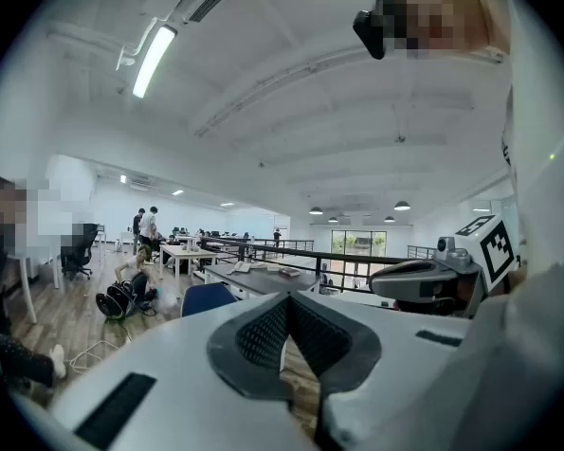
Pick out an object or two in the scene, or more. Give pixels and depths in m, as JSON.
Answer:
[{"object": "blue chair", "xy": [206, 297], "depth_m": 0.875}]

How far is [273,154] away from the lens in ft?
13.26

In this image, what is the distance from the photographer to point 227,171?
3.69 metres

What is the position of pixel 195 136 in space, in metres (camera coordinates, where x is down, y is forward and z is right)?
(-2.104, 2.786, -2.067)

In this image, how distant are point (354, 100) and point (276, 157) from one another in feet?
8.90

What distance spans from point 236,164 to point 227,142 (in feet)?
2.23

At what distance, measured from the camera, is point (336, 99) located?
6.710 ft

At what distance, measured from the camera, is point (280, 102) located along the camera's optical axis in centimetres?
225.1

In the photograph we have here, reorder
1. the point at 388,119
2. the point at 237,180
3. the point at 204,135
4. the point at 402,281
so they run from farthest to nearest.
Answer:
the point at 237,180 > the point at 204,135 > the point at 388,119 > the point at 402,281

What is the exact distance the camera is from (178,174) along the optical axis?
2.63 metres

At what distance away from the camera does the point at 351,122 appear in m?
2.52

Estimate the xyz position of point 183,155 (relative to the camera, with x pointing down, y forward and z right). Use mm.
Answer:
(-1546, 2644, -2208)

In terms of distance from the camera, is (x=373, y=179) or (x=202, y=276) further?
(x=373, y=179)

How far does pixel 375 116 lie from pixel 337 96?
937 millimetres

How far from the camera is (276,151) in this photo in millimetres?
3856

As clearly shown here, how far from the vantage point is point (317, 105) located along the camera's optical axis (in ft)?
7.39

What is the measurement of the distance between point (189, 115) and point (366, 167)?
4.96m

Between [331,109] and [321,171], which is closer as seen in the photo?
[331,109]
